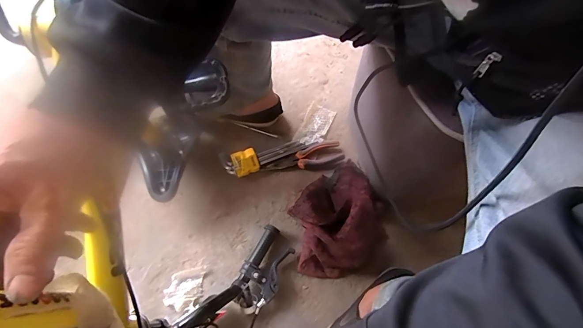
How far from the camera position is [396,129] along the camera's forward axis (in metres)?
0.504

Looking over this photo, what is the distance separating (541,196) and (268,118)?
572 millimetres

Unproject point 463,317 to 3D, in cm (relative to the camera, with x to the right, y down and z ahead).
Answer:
(9.2, 8.2, 17.5)

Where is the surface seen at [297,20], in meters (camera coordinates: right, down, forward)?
(0.008, -0.175, 0.400)

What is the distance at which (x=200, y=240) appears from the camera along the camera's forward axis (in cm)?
67.0

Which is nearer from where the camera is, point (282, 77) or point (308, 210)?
point (308, 210)

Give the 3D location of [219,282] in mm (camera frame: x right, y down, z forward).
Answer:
(-139, 229, 635)

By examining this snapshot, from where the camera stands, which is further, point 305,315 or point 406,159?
point 305,315

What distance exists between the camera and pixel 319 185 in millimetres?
698

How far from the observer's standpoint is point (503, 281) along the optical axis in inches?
6.71

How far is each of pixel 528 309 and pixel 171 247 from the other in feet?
2.050

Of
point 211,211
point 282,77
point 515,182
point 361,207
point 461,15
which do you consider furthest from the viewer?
point 282,77

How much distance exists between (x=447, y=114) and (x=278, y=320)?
0.454 m

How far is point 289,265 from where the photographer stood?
65.4 centimetres

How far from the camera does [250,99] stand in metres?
0.633

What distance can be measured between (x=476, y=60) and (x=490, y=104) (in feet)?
0.174

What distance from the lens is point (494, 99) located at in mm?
315

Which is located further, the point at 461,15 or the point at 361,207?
the point at 361,207

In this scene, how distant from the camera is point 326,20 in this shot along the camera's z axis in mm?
396

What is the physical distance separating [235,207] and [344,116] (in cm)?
33.5

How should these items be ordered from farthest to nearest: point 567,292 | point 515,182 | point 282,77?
1. point 282,77
2. point 515,182
3. point 567,292

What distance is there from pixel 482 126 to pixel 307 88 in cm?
52.5

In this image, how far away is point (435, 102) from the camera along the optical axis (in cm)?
42.6
